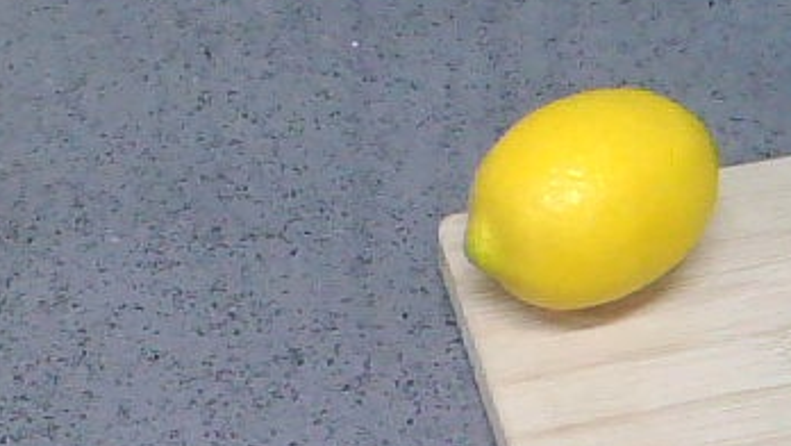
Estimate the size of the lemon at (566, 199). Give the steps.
Real size ≈ 7.6 cm
Endpoints: (471, 199), (714, 199)
Size in pixels = 714 - 471 = 243 px
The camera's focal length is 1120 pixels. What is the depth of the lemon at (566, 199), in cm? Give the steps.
Distance from the camera = focal length * real size / size in pixels = 1120 * 7.6 / 243 = 35.0 cm
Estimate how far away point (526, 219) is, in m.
0.337
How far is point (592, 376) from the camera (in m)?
0.361
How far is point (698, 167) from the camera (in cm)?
34.6
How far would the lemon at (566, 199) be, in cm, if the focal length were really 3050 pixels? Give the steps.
Distance from the camera = focal length * real size / size in pixels = 3050 * 7.6 / 243 = 95.4 cm
